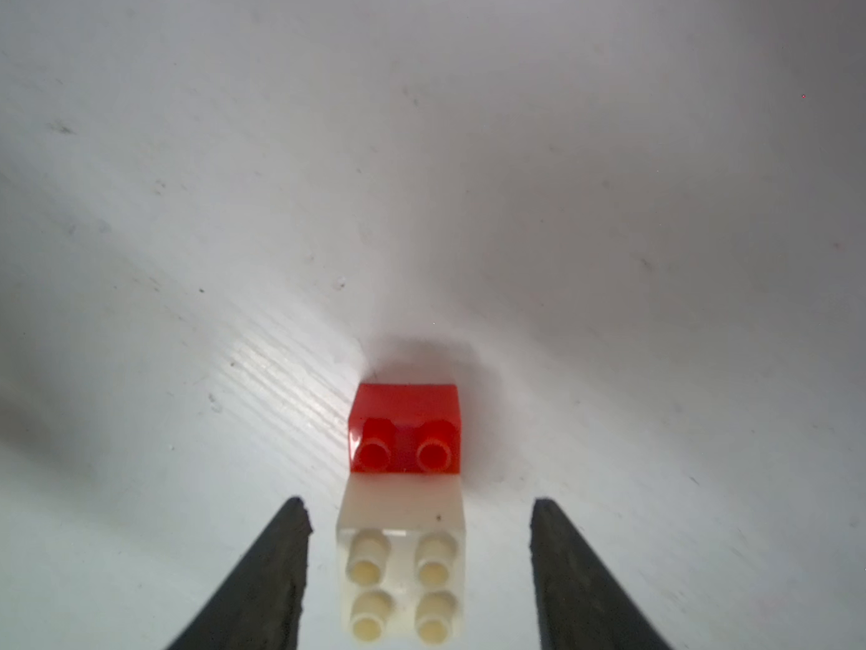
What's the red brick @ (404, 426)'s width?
3.1 cm
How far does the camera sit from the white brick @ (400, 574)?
10.3 cm
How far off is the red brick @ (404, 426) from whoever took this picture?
11.3 cm
